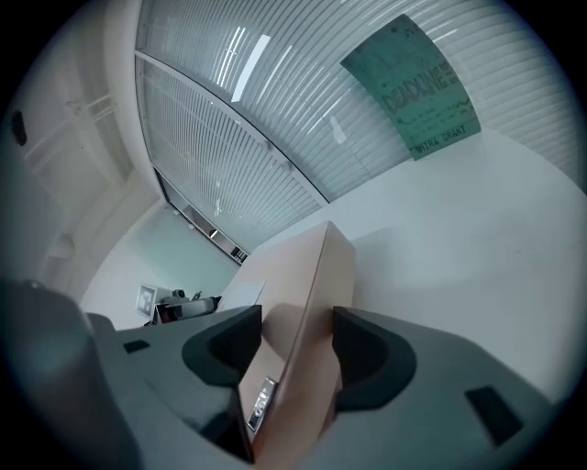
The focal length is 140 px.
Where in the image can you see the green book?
(412,88)

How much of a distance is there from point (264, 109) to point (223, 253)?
6.909 ft

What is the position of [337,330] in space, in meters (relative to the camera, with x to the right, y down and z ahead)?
(0.034, 0.074, 0.093)

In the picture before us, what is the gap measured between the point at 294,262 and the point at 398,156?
36.7 centimetres

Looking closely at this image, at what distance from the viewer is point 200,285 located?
1.790 meters

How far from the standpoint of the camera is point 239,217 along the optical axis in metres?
0.868

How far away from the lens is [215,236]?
200.4 cm

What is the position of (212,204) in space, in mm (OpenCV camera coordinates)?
(-606, -227, 932)

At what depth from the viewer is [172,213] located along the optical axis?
5.825ft

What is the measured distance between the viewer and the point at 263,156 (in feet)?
1.518

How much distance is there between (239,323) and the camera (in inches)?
3.00

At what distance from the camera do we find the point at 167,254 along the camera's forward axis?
1.643 m

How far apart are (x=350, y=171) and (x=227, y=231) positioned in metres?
1.106

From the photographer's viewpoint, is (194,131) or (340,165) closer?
(340,165)

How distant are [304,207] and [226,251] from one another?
189.6 centimetres

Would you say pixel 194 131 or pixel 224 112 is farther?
pixel 194 131

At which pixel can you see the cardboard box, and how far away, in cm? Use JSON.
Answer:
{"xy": [302, 285], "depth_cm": 11.1}

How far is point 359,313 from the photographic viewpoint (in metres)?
0.083

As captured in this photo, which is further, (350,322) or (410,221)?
(410,221)
